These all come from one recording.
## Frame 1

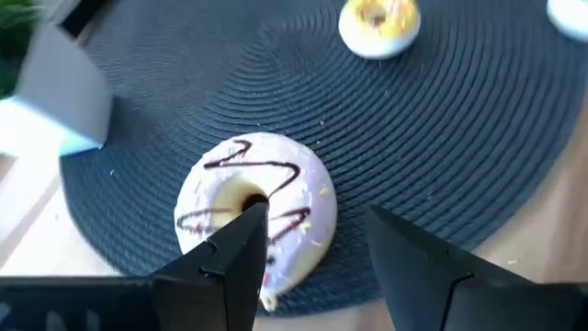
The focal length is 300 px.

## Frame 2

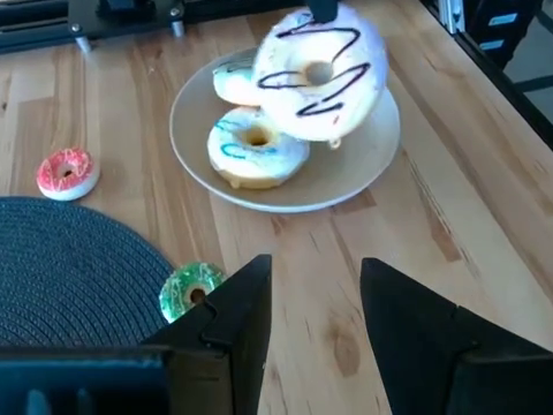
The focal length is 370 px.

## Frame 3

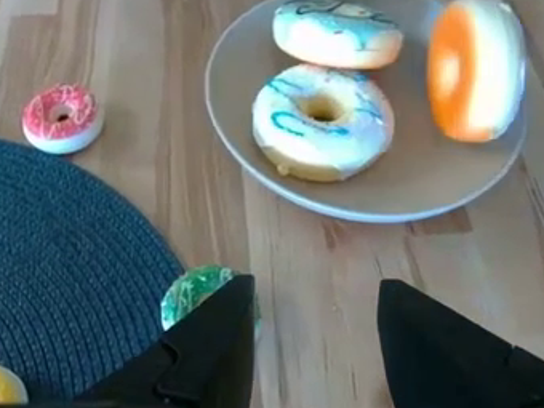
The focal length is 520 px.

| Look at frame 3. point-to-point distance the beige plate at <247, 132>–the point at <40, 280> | 143 mm |
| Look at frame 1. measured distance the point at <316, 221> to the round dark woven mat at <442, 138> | 86 mm |
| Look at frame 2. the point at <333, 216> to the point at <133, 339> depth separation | 52 mm |
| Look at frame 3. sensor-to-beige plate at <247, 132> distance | 316 mm |
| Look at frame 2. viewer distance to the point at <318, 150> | 339 mm |
